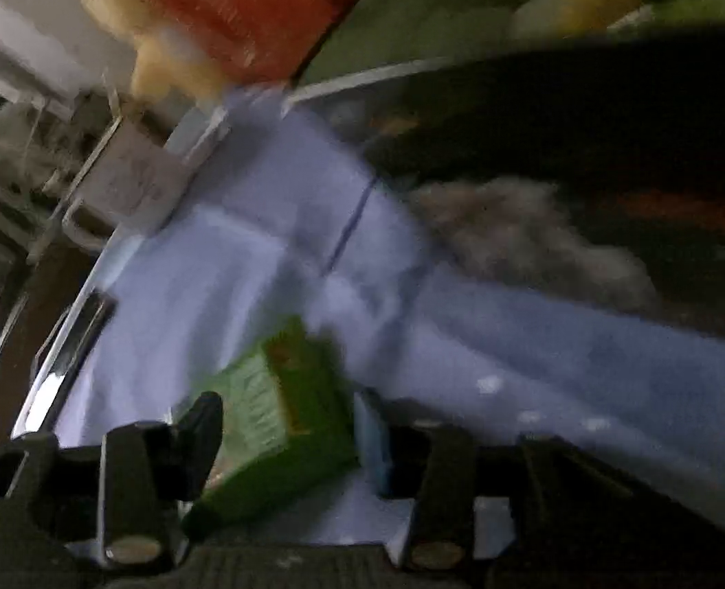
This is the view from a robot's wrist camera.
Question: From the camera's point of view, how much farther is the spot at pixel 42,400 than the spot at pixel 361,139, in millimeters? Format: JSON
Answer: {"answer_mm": 288}

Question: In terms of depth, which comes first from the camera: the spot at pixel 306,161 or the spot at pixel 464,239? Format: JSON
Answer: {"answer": "spot at pixel 464,239"}

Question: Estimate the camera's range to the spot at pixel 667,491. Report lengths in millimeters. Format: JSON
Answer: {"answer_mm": 89}

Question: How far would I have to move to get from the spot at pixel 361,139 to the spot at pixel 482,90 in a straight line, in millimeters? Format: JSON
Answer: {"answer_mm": 42}

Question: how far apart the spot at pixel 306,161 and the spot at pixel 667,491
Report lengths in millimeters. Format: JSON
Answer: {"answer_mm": 229}

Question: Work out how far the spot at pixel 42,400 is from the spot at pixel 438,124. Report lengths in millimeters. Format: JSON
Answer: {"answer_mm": 453}

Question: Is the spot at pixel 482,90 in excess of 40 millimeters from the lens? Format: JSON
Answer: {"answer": true}

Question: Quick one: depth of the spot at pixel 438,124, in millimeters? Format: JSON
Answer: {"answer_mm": 89}

